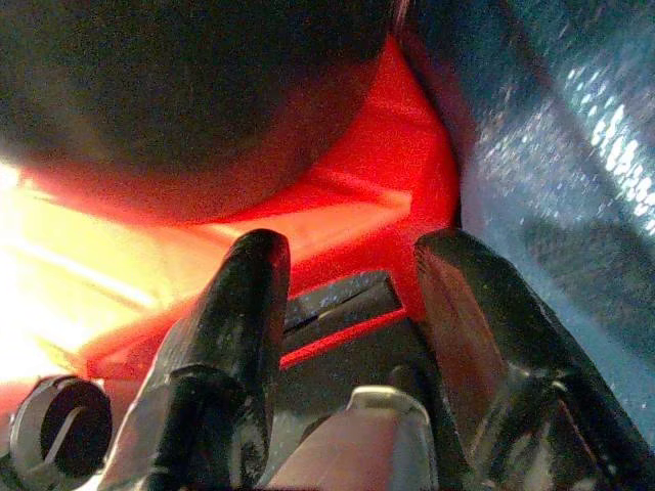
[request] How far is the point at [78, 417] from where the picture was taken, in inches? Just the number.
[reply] 11.3
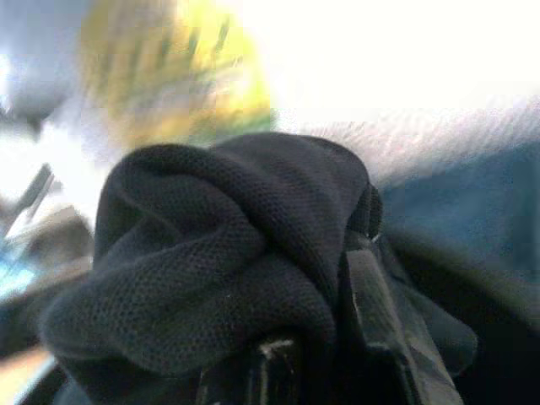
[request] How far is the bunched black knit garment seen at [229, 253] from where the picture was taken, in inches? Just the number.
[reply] 2.3
